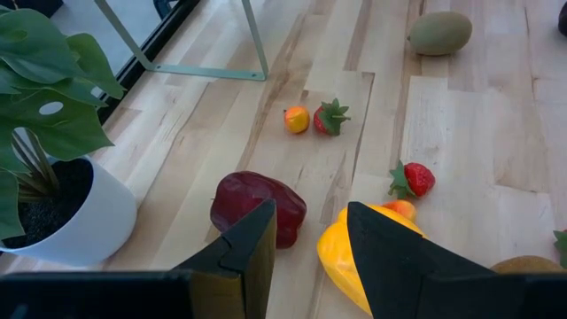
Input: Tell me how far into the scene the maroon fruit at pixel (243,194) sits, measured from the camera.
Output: 24.1 centimeters
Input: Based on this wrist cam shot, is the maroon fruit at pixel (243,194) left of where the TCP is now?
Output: yes
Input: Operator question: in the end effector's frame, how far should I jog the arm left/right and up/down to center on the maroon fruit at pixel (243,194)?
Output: left 4.7 centimeters, down 5.2 centimeters
